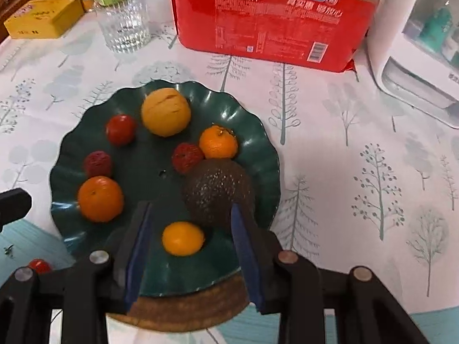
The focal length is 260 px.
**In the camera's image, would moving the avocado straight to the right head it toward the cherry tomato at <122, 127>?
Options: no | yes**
no

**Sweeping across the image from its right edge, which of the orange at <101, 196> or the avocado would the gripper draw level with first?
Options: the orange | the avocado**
the avocado

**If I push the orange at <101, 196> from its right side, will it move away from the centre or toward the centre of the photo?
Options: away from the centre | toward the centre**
away from the centre

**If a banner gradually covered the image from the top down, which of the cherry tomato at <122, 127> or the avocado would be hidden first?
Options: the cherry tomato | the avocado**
the cherry tomato

